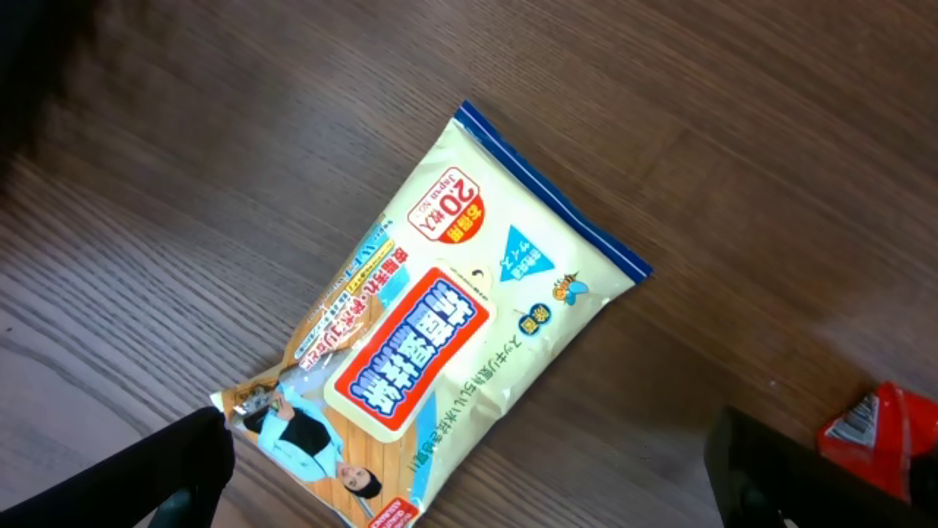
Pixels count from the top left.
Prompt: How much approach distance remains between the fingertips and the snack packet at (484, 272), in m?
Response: 0.16m

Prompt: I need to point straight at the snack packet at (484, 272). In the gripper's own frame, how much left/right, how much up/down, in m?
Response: 0.01m right; 0.04m down

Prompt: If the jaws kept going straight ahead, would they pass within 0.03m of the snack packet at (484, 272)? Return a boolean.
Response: false

